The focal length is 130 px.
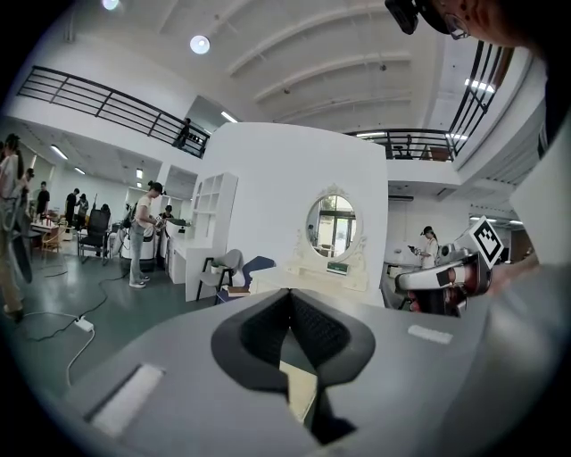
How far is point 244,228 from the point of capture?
5.677 ft

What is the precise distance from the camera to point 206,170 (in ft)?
8.634

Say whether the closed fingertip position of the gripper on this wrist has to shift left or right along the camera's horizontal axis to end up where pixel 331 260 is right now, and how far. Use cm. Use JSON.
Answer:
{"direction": "right", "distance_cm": 37.2}

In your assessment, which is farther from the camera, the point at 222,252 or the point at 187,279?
the point at 222,252

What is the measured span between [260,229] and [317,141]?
119.6 centimetres

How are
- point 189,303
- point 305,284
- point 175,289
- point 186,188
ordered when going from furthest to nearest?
point 186,188, point 175,289, point 189,303, point 305,284

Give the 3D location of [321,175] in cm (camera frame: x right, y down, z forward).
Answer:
(34.1, -51.5, 123.4)

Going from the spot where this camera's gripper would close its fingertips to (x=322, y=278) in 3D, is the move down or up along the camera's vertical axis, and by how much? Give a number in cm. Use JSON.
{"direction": "down", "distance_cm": 36.7}

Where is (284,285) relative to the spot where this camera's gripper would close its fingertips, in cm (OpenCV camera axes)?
(-2.3, 32.8, 75.4)

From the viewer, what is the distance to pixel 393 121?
3.408 m

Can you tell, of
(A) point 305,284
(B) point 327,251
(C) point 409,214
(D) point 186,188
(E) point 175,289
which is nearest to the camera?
(A) point 305,284

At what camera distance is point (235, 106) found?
3434 millimetres

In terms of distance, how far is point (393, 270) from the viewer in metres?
2.318

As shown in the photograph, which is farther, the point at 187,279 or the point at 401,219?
the point at 401,219

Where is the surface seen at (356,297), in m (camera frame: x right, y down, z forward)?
(0.440, 0.436, 0.737)

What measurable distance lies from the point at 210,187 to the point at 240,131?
128.2 centimetres

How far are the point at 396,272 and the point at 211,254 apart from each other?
3.417 m

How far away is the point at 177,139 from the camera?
98.25 inches

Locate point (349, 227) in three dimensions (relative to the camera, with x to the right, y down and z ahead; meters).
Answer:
(0.524, -0.010, 1.063)

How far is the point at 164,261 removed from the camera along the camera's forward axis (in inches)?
78.06

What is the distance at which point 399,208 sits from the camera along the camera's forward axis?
279.8 centimetres

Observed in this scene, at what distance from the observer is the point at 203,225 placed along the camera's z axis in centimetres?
199.1

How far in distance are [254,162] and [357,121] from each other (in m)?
5.049

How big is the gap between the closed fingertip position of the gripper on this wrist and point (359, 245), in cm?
105.2

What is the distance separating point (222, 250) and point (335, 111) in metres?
6.190

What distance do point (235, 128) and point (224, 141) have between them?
35.7cm
